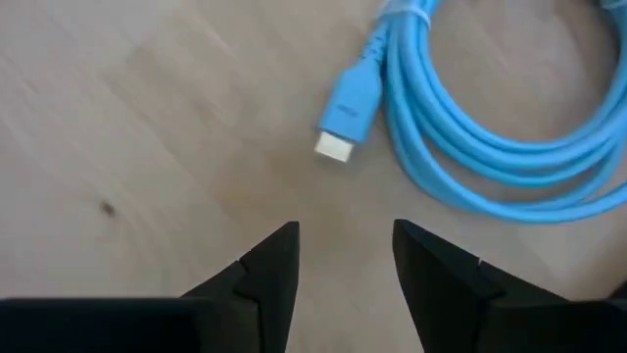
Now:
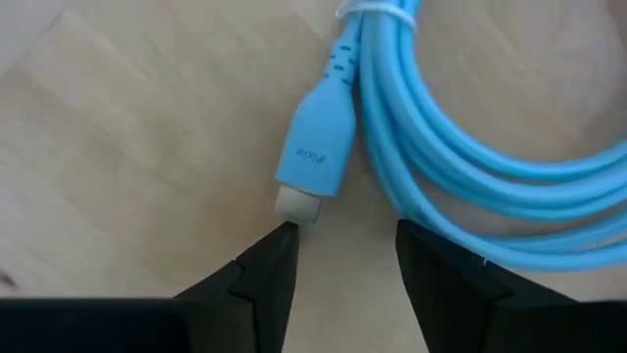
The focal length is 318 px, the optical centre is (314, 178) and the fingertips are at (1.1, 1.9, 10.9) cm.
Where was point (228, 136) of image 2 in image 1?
[286, 100]
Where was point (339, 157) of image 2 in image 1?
[368, 113]
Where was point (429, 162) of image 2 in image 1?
[434, 125]
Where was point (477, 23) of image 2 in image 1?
[479, 37]
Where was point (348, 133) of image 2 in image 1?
[375, 97]
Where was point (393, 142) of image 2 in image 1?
[408, 107]
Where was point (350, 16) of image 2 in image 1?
[384, 18]
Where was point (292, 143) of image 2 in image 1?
[334, 101]
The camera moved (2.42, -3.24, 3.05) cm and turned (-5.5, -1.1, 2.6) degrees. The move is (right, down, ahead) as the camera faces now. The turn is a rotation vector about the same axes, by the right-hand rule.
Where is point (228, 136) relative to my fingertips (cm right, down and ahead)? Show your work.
Same point in image 1: (286, 100)
Lens distortion: small
With the camera's turn undone = (286, 100) rotated by (5.5, 1.1, -2.6) degrees = (287, 68)
Shift in y = 68 - 136 = -68 px
Pixels from centre = 68 - 178 = -110 px
Depth = (focal length · move down - pixels from centre · move ahead) / shift = (318 · (-3.24) - (-110) · 3.05) / (-68) = (-1030.32 - (-335.5)) / (-68) = -694.82 / (-68) = 10.2 cm
Right of the camera = (x - centre x) · depth / focal length = (228 - 314) · 10.2 / 318 = -2.8 cm
Down from the camera = (y - centre y) · depth / focal length = (136 - 178) · 10.2 / 318 = -1.3 cm
From the fingertips = (right, down, depth) - fingertips = (-2.8, -1.3, 10.2) - (1.1, 1.9, 10.9) = (-3.9, -3.2, -0.7) cm
Is that point where the fingertips would close? no
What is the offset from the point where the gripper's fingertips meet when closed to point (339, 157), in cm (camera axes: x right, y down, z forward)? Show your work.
Same point in image 1: (368, 113)
Lens distortion: small
With the camera's turn undone = (368, 113) rotated by (5.5, 1.1, -2.6) degrees = (372, 78)
Shift in y = 78 - 157 = -79 px
Pixels from centre = 78 - 178 = -100 px
Depth = (focal length · move down - pixels from centre · move ahead) / shift = (318 · (-3.24) - (-100) · 3.05) / (-79) = (-1030.32 - (-305)) / (-79) = -725.32 / (-79) = 9.2 cm
Right of the camera = (x - centre x) · depth / focal length = (339 - 314) · 9.2 / 318 = 0.7 cm
Down from the camera = (y - centre y) · depth / focal length = (157 - 178) · 9.2 / 318 = -0.6 cm
From the fingertips = (right, down, depth) - fingertips = (0.7, -0.6, 9.2) - (1.1, 1.9, 10.9) = (-0.4, -2.5, -1.7) cm
Is that point where the fingertips would close? no
